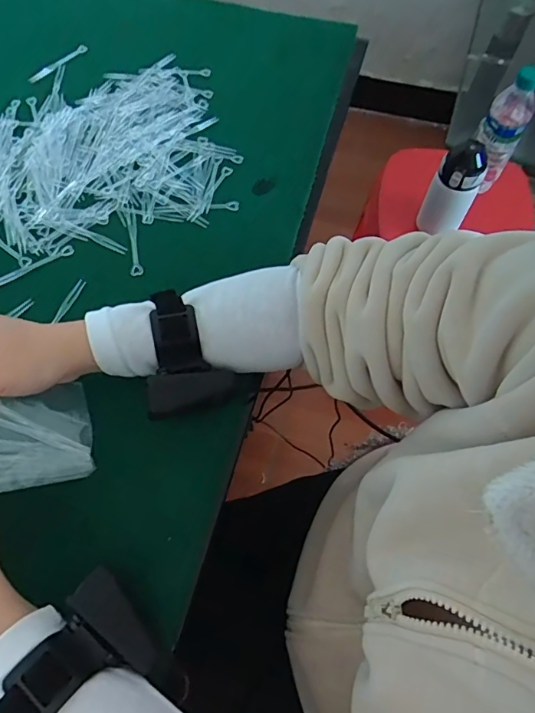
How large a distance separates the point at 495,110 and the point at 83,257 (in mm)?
678

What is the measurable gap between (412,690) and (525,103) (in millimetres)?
809

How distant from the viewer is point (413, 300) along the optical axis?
0.995 ft

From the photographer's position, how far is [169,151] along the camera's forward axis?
52.0 centimetres

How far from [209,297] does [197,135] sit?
0.251m

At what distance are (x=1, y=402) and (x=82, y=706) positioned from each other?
210 millimetres

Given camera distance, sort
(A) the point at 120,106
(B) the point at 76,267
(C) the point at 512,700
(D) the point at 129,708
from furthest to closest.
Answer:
(A) the point at 120,106
(B) the point at 76,267
(D) the point at 129,708
(C) the point at 512,700

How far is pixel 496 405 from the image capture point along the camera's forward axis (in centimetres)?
25.0

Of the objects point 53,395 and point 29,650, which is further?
point 53,395

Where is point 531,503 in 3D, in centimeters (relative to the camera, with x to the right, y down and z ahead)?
(8.5, 4.7, 15.3)

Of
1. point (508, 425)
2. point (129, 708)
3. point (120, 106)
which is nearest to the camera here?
point (508, 425)

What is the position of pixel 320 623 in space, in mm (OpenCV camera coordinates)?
(47, 236, 422)

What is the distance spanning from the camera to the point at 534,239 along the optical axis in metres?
0.294

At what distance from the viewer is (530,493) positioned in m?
0.154

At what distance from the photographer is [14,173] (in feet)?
1.667

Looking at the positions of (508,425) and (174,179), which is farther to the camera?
(174,179)

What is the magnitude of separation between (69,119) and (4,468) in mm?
393

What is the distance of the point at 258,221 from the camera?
1.633 ft

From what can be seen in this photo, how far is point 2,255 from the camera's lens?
47.3cm

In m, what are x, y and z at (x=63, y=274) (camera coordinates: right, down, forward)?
(-0.200, -0.081, 0.466)

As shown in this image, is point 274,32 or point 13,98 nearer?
point 13,98

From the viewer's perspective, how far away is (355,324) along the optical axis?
1.107 feet

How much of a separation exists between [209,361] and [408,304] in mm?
167
